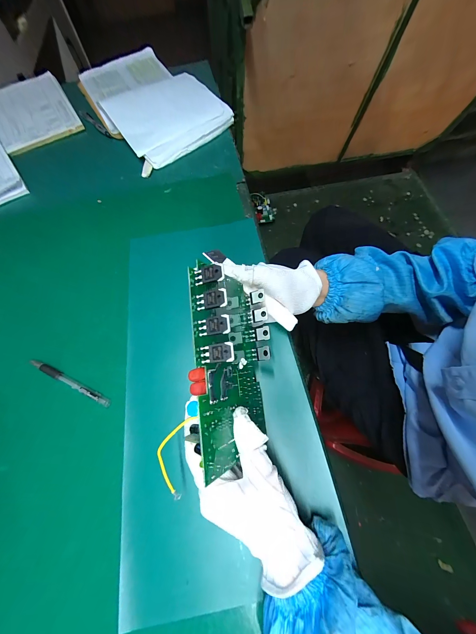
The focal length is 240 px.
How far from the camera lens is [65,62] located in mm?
1196

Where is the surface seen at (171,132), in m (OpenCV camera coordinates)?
(-0.140, -0.388, 0.509)

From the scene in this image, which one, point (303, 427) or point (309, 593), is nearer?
point (309, 593)

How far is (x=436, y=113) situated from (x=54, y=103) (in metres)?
1.253

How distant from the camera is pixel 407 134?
97.7cm

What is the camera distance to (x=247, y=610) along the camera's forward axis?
22.8cm

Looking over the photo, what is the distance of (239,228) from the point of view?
1.352 ft

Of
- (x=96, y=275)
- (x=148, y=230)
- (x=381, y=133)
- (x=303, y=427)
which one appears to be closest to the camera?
(x=303, y=427)

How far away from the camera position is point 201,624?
223mm

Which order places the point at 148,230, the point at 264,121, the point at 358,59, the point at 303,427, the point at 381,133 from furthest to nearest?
1. the point at 381,133
2. the point at 264,121
3. the point at 358,59
4. the point at 148,230
5. the point at 303,427

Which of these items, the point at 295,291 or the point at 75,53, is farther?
the point at 75,53

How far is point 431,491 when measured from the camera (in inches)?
13.43

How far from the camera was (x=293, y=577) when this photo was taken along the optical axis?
18.9cm

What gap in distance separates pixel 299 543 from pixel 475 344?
229 millimetres

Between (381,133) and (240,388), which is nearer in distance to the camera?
(240,388)

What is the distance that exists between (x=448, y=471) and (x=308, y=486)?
8.92 inches

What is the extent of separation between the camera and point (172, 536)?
0.809 ft

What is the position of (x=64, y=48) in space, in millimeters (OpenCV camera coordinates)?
(-863, -1335, 1208)

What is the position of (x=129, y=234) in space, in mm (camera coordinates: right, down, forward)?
(-201, -153, 451)

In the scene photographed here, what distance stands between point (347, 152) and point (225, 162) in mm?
785

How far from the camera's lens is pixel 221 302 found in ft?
0.648

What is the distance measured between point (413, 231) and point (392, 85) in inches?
20.64

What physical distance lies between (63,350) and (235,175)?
436 millimetres
